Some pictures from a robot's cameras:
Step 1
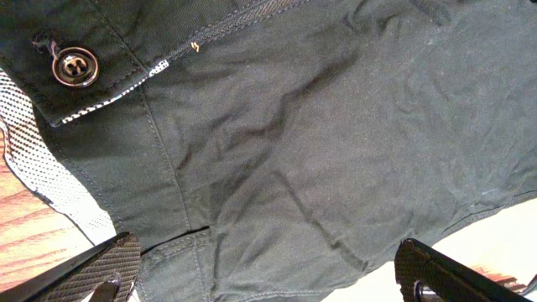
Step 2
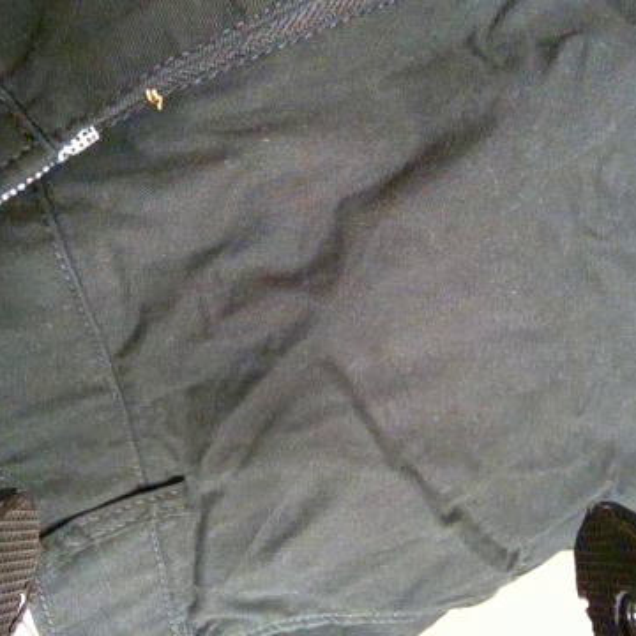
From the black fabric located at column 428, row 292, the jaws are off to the left as seen in the photo.
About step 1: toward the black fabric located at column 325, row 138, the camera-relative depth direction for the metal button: farther
